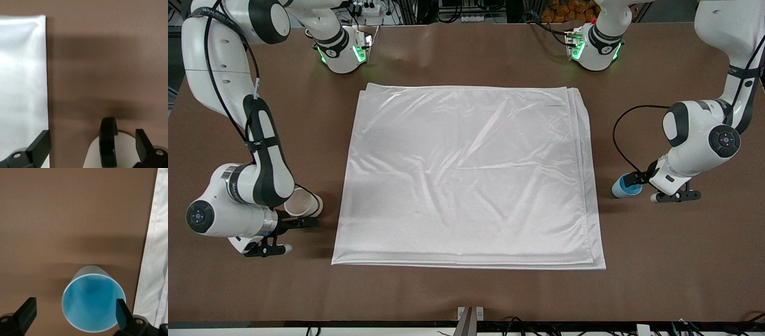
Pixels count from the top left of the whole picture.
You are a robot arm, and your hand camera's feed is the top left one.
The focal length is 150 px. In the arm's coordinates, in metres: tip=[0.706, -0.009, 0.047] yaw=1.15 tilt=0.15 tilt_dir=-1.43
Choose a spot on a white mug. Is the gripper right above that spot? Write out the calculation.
White mug: pixel (107, 149)
Where the gripper would land: (100, 110)
Offset right in the image ≈ 0.017 m
Offset up in the image ≈ -0.010 m
Image right, in the arm's axes = (cos(yaw), sin(yaw)) = (cos(1.15), sin(1.15)) = (0.408, 0.913)
Image up, in the arm's axes = (-sin(yaw), cos(yaw)) = (-0.913, 0.408)
Move = offset right × image right + offset up × image up = 0.017 × (0.408, 0.913) + (-0.010) × (-0.913, 0.408) = (0.016, 0.011) m
New position = tip + move = (0.706, -0.009) + (0.016, 0.011) = (0.722, 0.002) m
Distance to move = √(0.016² + 0.011²) = 0.019 m
Lined up (within 0.02 m)? 0.019 < 0.02, so yes
